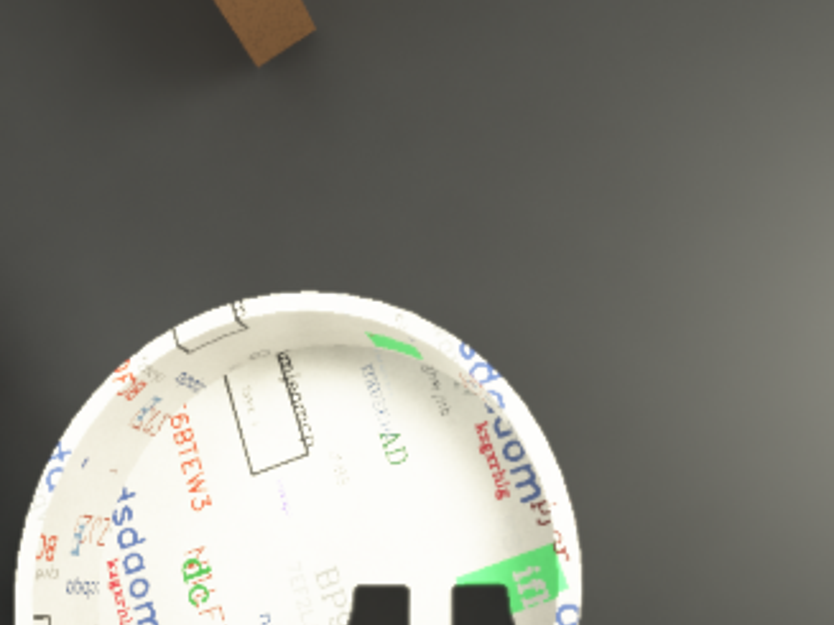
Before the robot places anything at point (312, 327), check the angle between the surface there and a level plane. Approximately 89°.
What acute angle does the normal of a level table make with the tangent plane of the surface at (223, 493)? Approximately 90°.
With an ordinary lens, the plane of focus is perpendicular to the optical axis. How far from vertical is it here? Approximately 69°.
